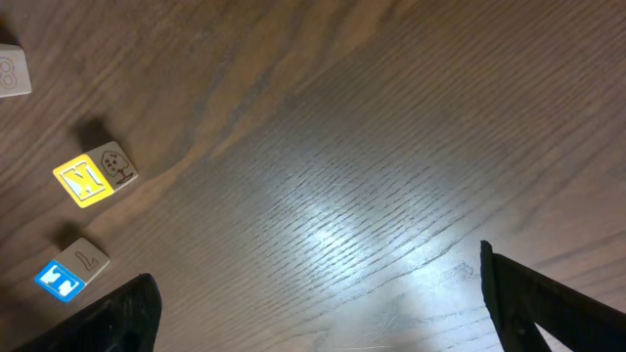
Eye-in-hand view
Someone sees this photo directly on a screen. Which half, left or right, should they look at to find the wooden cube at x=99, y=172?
left
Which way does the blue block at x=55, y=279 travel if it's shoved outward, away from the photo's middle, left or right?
left
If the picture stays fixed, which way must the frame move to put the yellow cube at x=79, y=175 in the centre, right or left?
left
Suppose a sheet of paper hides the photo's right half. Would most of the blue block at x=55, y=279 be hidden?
no
